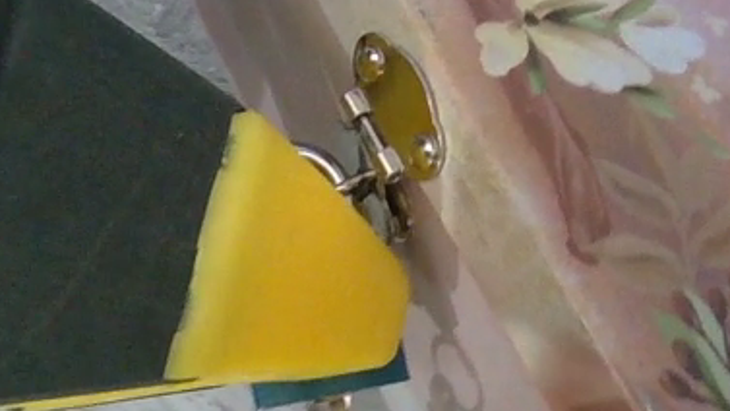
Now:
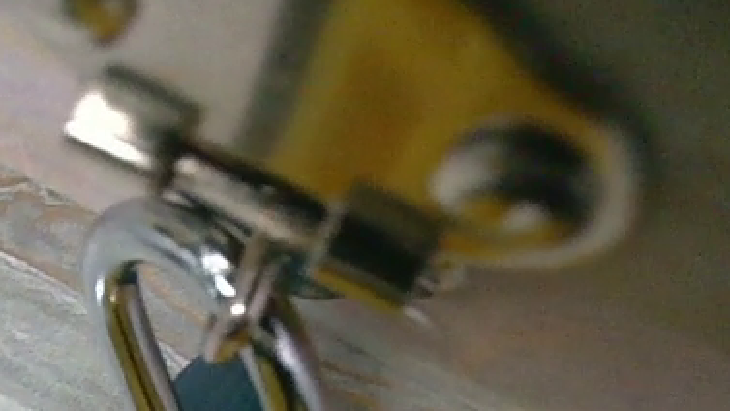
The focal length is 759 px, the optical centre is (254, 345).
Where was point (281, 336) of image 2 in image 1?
moved
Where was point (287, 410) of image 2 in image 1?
moved
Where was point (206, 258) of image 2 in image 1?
moved
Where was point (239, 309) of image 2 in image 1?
moved
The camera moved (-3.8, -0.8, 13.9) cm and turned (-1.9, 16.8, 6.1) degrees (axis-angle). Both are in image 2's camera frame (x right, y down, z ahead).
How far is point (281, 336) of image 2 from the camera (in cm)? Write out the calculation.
In image 1: it moved, so can't triangulate
Depth ≈ 5.8 cm
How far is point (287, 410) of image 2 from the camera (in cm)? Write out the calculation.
In image 1: it moved, so can't triangulate
Depth ≈ 6.2 cm
